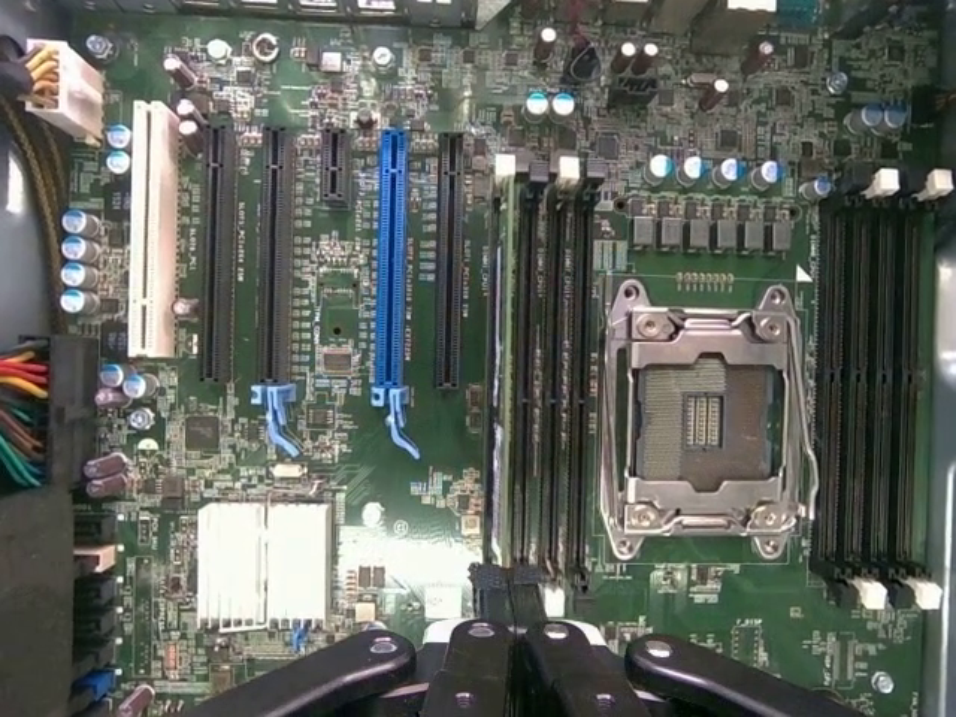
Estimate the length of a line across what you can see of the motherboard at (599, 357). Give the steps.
Real size ≈ 30.9 cm
Edges: (102, 356), (928, 359)
Apparent size = sqrt((928 - 102)^2 + (359 - 356)^2) = 826 px
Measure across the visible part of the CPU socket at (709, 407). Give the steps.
Real size ≈ 8.4 cm
Edges: (709, 308), (709, 535)
Apparent size = 535 - 308 = 227 px
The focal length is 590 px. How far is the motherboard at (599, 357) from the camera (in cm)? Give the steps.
Distance from the camera = focal length * real size / apparent size = 590 * 30.9 / 826 = 22.1 cm
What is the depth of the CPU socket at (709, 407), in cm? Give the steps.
Distance from the camera = focal length * real size / apparent size = 590 * 8.4 / 227 = 21.8 cm
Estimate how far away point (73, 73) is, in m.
0.192
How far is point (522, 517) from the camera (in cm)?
21.6
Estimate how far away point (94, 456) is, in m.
0.209
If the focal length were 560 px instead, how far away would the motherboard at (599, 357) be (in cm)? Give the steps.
Distance from the camera = focal length * real size / apparent size = 560 * 30.9 / 826 = 20.9 cm
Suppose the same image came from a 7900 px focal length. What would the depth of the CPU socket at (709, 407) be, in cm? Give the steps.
Distance from the camera = focal length * real size / apparent size = 7900 * 8.4 / 227 = 292.3 cm
